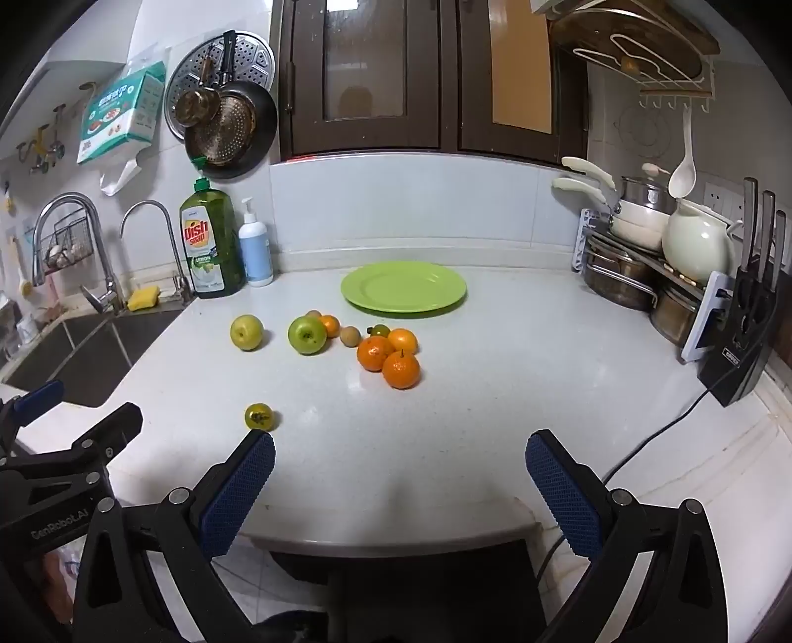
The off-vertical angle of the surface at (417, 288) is 88°.
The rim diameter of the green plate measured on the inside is 19.5 cm.
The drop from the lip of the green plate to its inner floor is 1.6 cm.
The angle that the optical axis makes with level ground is 30°.
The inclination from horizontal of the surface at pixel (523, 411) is 0°.
